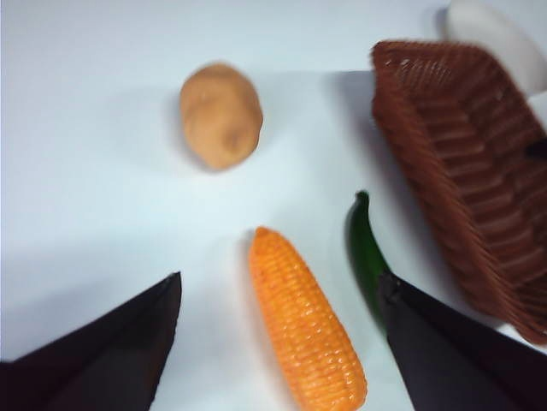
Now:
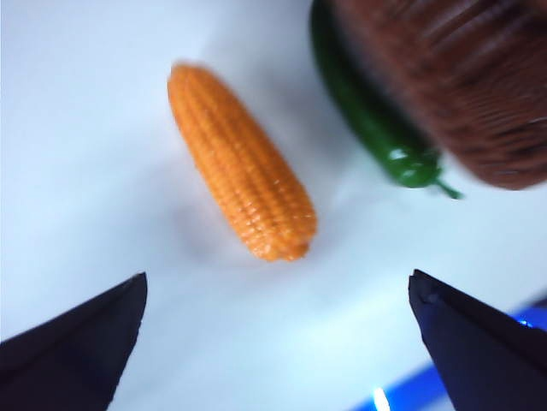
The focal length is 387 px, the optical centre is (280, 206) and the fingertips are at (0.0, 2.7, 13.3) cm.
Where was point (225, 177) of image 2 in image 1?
[306, 335]
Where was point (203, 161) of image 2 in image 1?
[285, 316]
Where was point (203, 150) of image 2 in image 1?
[287, 307]
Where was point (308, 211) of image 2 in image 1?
[365, 380]
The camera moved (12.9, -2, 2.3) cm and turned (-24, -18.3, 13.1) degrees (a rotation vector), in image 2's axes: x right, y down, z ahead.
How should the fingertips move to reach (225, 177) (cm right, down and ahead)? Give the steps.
In image 1: (306, 335)
Lens distortion: small
Without the rotation = (306, 335) rotated by (24, 18.3, -13.1) degrees = (446, 147)
Shift in x = 446 - 225 = 221 px
Pixels from centre = 446 - 280 = 166 px
Depth = (focal length * move right - pixels from centre * move ahead) / shift = (387 * 12.9 - 166 * 2.3) / 221 = (4992.3 - 381.8) / 221 = 4610.5 / 221 = 20.9 cm
Right of the camera = (x - centre x) * depth / focal length = (225 - 280) * 20.9 / 387 = -3.0 cm
Down from the camera = (y - centre y) * depth / focal length = (177 - 206) * 20.9 / 387 = -1.6 cm
From the fingertips = (right, down, depth) - fingertips = (-3.0, -1.6, 20.9) - (0.0, 2.7, 13.3) = (-3.0, -4.3, 7.6) cm
Between the fingers? no
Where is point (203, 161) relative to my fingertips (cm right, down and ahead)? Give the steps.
In image 1: (285, 316)
Lens distortion: small
Without the rotation = (285, 316) rotated by (24, 18.3, -13.1) degrees = (420, 133)
Shift in x = 420 - 203 = 217 px
Pixels from centre = 420 - 280 = 140 px
Depth = (focal length * move right - pixels from centre * move ahead) / shift = (387 * 12.9 - 140 * 2.3) / 217 = (4992.3 - 322) / 217 = 4670.3 / 217 = 21.5 cm
Right of the camera = (x - centre x) * depth / focal length = (203 - 280) * 21.5 / 387 = -4.3 cm
Down from the camera = (y - centre y) * depth / focal length = (161 - 206) * 21.5 / 387 = -2.5 cm
From the fingertips = (right, down, depth) - fingertips = (-4.3, -2.5, 21.5) - (0.0, 2.7, 13.3) = (-4.3, -5.2, 8.2) cm
Between the fingers? no
